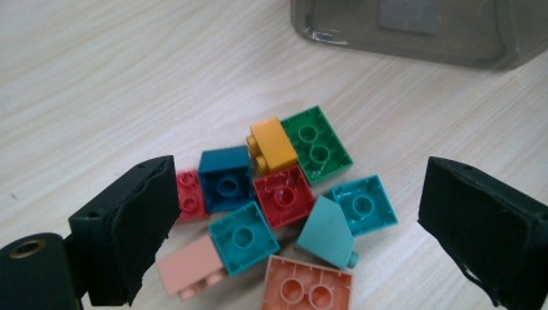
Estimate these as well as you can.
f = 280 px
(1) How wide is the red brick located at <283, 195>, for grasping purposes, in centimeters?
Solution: 3.1 cm
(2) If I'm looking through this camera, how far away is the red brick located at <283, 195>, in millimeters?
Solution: 176 mm
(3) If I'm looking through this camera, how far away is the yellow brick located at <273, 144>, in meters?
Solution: 0.175 m
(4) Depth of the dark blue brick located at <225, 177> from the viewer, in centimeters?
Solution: 17.5 cm
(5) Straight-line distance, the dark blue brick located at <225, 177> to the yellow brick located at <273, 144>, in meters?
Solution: 0.036 m
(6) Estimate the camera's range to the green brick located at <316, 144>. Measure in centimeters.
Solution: 19.3 cm
